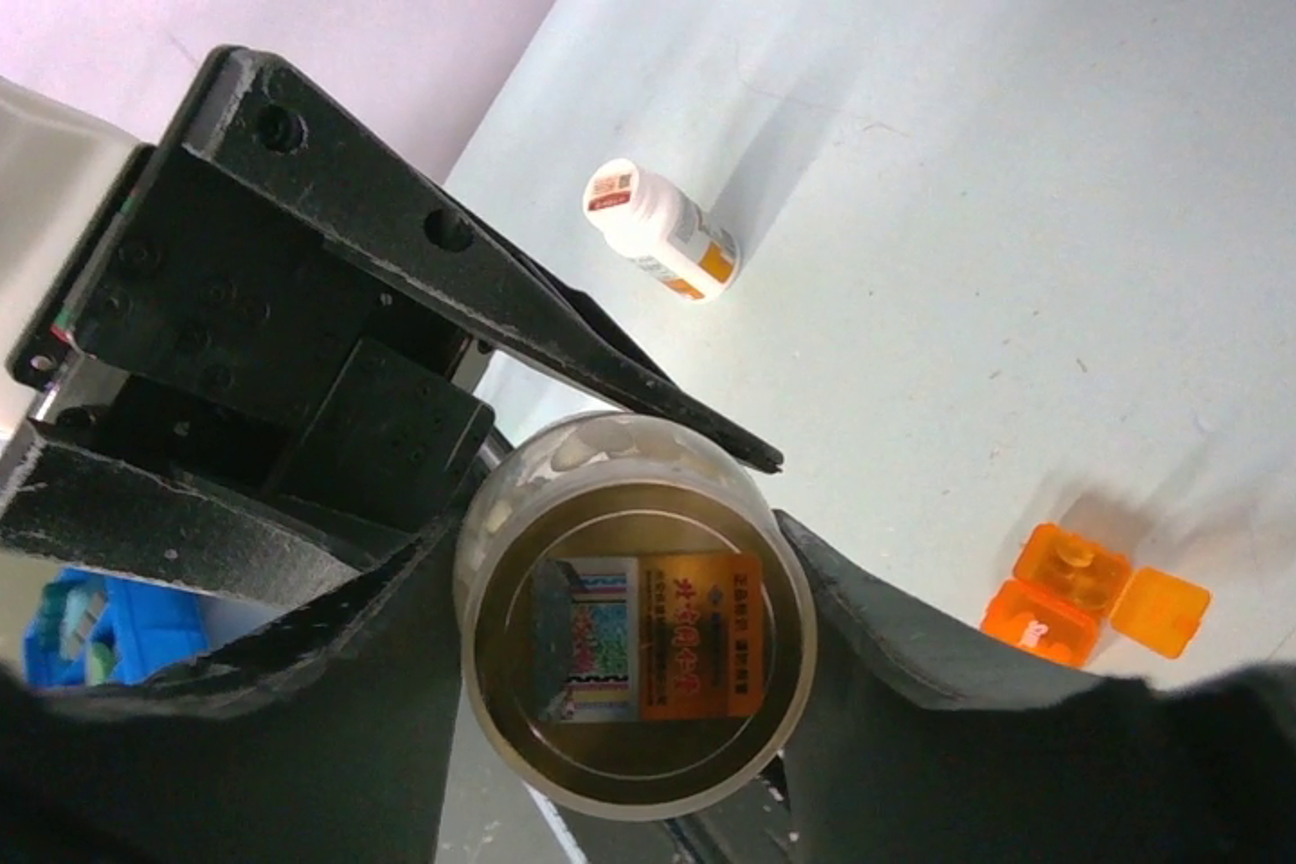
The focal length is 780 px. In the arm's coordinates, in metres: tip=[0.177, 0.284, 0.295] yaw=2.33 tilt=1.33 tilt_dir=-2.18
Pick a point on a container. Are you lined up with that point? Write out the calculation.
Container: pixel (630, 589)
Going straight down, the gripper lands at: (615, 524)
Offset right in the picture ≈ 0.020 m
Offset up in the picture ≈ -0.018 m
Picture right, in the arm's axes = (cos(yaw), sin(yaw)) = (cos(2.33), sin(2.33)) = (-0.688, 0.725)
Picture up, in the arm's axes = (-sin(yaw), cos(yaw)) = (-0.725, -0.688)
Move = offset right × picture right + offset up × picture up = 0.020 × (-0.688, 0.725) + (-0.018) × (-0.725, -0.688) = (-0.001, 0.027) m
Target = tip + move = (0.177, 0.284) + (-0.001, 0.027) = (0.176, 0.311) m
Distance to move = √((-0.001)² + 0.027²) = 0.027 m
Lined up (within 0.02 m)? 0.027 ≥ 0.02, so no
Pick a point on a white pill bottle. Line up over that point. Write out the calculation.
White pill bottle: pixel (657, 229)
Going straight down, the gripper lands at: (615, 524)
Offset right in the picture ≈ -0.116 m (measured in the arm's xy plane; from this camera angle, the point appears right of the landing spot)
Offset up in the picture ≈ 0.227 m
Picture right, in the arm's axes = (cos(yaw), sin(yaw)) = (cos(2.33), sin(2.33)) = (-0.688, 0.725)
Picture up, in the arm's axes = (-sin(yaw), cos(yaw)) = (-0.725, -0.688)
Move = offset right × picture right + offset up × picture up = -0.116 × (-0.688, 0.725) + 0.227 × (-0.725, -0.688) = (-0.085, -0.240) m
Target = tip + move = (0.177, 0.284) + (-0.085, -0.240) = (0.092, 0.044) m
Distance to move = √((-0.085)² + (-0.240)²) = 0.255 m
Lined up to begin with (within 0.02 m)? 0.255 ≥ 0.02, so no
